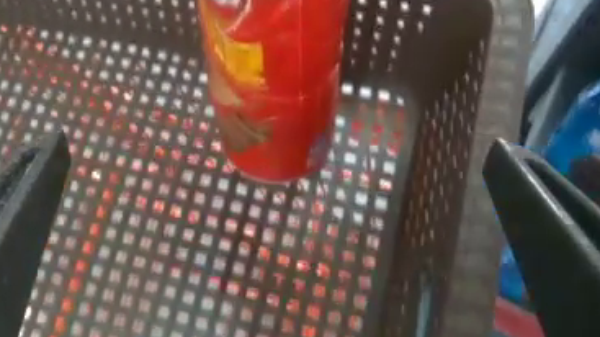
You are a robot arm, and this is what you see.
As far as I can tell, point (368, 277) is 28.3 cm from the camera.
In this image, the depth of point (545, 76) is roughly 70.0 cm.
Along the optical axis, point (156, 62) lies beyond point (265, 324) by 5.9 cm.
